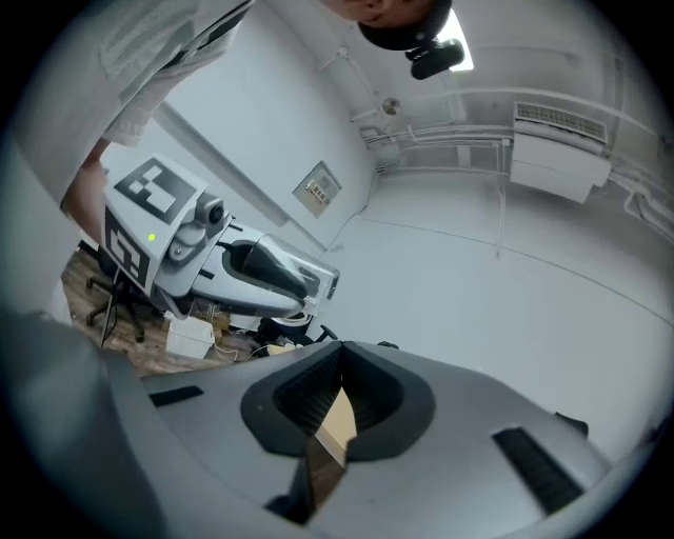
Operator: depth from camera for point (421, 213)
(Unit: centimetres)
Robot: 158.7cm.
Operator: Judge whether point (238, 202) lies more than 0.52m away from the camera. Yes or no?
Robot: Yes.
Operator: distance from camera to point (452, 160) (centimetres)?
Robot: 142.4cm.
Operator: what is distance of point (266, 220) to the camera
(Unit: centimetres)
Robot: 147.5cm.
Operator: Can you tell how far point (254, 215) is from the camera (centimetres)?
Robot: 138.1cm.
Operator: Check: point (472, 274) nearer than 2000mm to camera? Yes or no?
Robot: Yes.
